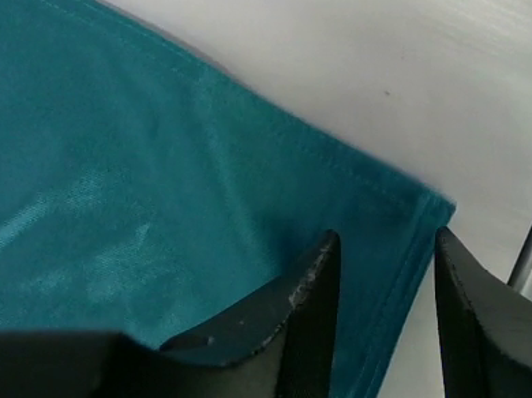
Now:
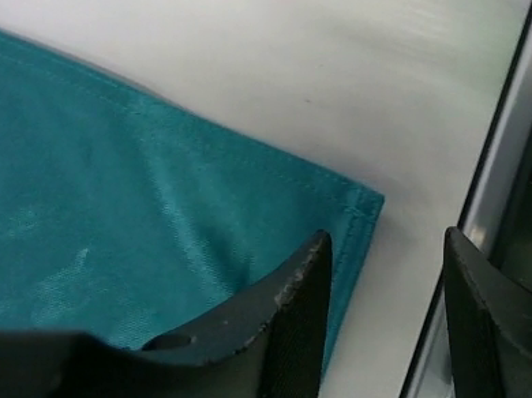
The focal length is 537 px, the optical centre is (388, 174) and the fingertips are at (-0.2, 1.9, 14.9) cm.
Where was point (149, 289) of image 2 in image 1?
[204, 275]
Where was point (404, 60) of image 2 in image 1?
[489, 61]
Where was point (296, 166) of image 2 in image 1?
[365, 165]
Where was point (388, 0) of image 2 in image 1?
out of view
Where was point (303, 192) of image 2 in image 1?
[370, 192]
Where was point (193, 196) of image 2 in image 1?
[255, 183]
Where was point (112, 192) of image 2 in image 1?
[175, 170]
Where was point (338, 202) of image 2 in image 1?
[406, 205]
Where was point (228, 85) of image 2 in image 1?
[303, 70]
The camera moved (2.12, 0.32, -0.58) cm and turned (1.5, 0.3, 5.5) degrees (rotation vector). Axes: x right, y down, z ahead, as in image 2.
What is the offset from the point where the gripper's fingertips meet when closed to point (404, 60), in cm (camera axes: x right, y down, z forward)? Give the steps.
Match in image 1: (489, 61)
Lens distortion: small
Corrected for the turn = (489, 61) rotated by (-1.5, -0.3, -5.5) degrees = (475, 67)
Disparity in x = 475 - 404 = 71 px
Pixels from centre = 475 - 388 = 87 px
Depth = (focal length * move right - pixels from centre * move ahead) / disparity = (537 * 2.12 - 87 * (-0.58)) / 71 = (1138.44 - (-50.46)) / 71 = 1188.9 / 71 = 16.7 cm
Right of the camera = (x - centre x) * depth / focal length = (404 - 388) * 16.7 / 537 = 0.5 cm
Down from the camera = (y - centre y) * depth / focal length = (60 - 174) * 16.7 / 537 = -3.5 cm
Offset = (right, down, depth) - fingertips = (0.5, -3.5, 16.7) - (-0.2, 1.9, 14.9) = (0.7, -5.4, 1.8) cm
Between the fingers? no
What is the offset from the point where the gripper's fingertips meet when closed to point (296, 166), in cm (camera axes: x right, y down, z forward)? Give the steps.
Match in image 1: (365, 165)
Lens distortion: small
Corrected for the turn = (365, 165) rotated by (-1.5, -0.3, -5.5) degrees = (362, 181)
Disparity in x = 362 - 296 = 66 px
Pixels from centre = 362 - 388 = -26 px
Depth = (focal length * move right - pixels from centre * move ahead) / disparity = (537 * 2.12 - (-26) * (-0.58)) / 66 = (1138.44 - 15.08) / 66 = 1123.36 / 66 = 17.0 cm
Right of the camera = (x - centre x) * depth / focal length = (296 - 388) * 17.0 / 537 = -2.9 cm
Down from the camera = (y - centre y) * depth / focal length = (166 - 174) * 17.0 / 537 = -0.3 cm
Offset = (right, down, depth) - fingertips = (-2.9, -0.3, 17.0) - (-0.2, 1.9, 14.9) = (-2.7, -2.2, 2.1) cm
Between the fingers? no
